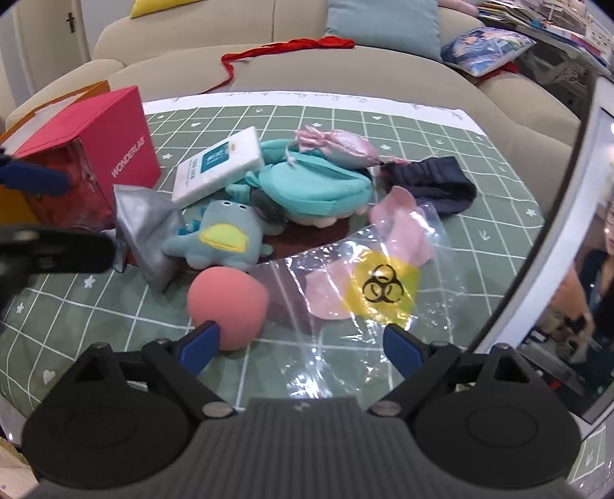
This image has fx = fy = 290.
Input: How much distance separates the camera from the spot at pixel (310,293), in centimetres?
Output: approx. 20.3 cm
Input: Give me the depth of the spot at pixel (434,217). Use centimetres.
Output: approx. 25.3 cm
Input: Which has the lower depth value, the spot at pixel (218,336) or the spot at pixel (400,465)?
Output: the spot at pixel (400,465)
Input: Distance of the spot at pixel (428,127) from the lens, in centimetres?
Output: approx. 39.8 cm
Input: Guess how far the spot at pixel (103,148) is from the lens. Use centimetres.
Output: approx. 19.1 cm
